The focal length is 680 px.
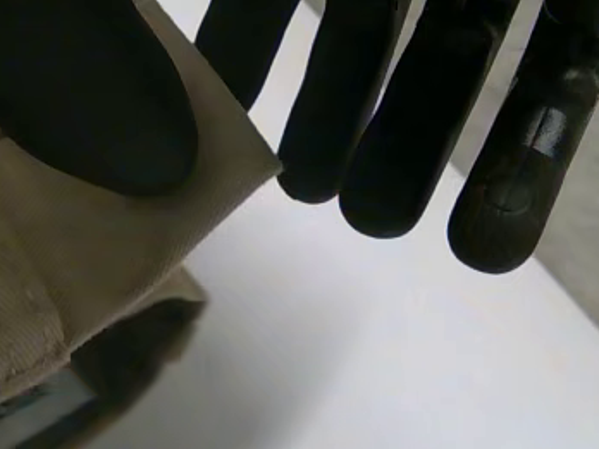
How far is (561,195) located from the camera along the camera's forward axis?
0.531m

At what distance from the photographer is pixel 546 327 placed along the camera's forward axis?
47.0cm

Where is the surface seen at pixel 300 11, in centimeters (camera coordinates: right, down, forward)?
(0.0, -17.1, 55.2)

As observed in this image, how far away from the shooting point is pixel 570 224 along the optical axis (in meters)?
0.532

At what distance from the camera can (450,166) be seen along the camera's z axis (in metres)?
0.547

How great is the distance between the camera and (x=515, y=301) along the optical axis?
46.8 centimetres

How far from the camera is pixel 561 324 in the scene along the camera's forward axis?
489 millimetres

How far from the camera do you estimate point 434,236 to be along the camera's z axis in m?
0.445

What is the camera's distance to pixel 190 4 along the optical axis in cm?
44.2

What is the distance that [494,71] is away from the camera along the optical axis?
53.1cm
